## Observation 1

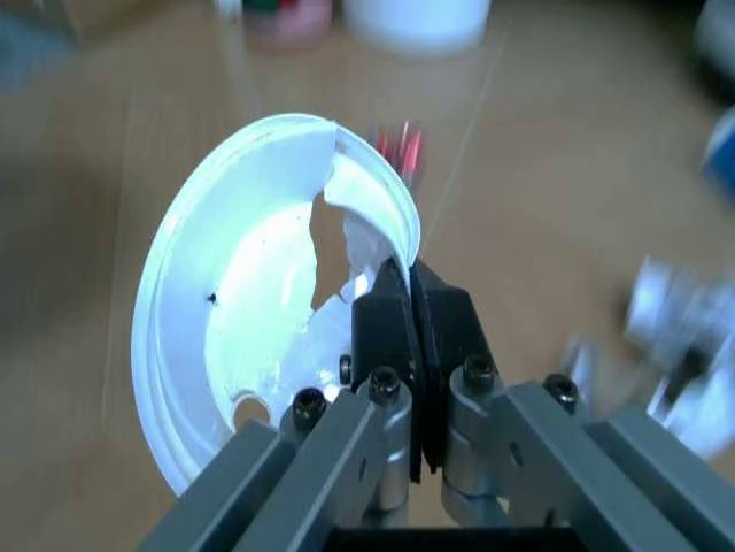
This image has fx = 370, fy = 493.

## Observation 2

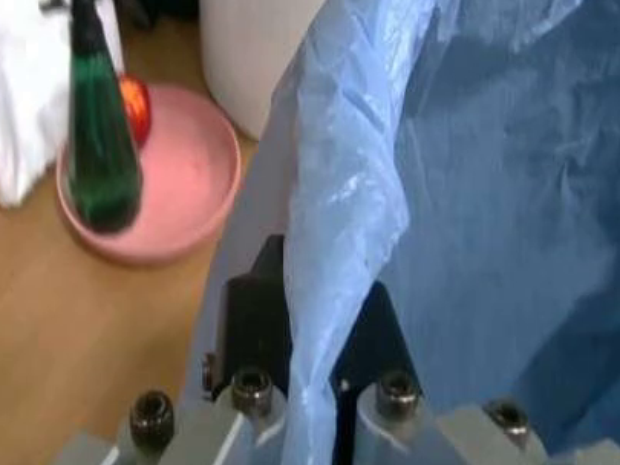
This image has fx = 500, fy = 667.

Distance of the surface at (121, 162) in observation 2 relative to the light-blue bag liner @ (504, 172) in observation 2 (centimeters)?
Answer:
About 40.0cm.
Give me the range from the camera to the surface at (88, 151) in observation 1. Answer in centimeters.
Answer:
Depth: 58.5cm.
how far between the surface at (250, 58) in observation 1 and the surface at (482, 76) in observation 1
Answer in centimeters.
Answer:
Around 49.7cm, point to point.
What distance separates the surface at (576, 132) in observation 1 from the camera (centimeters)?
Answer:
Around 66.3cm.
